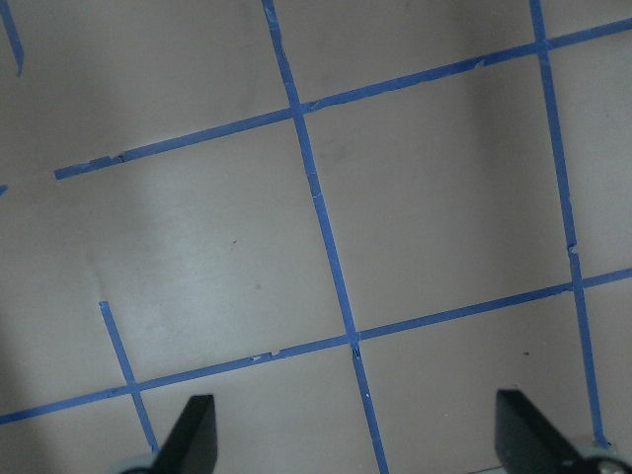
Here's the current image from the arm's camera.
[request] Does the spot at (x=480, y=307) sit beyond the 100 centimetres mark from the camera? Reply YES or NO.
[reply] NO
[request] How far back from the lens is the spot at (x=192, y=238) in cm?
[reply] about 47.2 centimetres
[request] Which one is less deep in the scene, the spot at (x=392, y=68) or the spot at (x=32, y=391)?
[reply] the spot at (x=392, y=68)
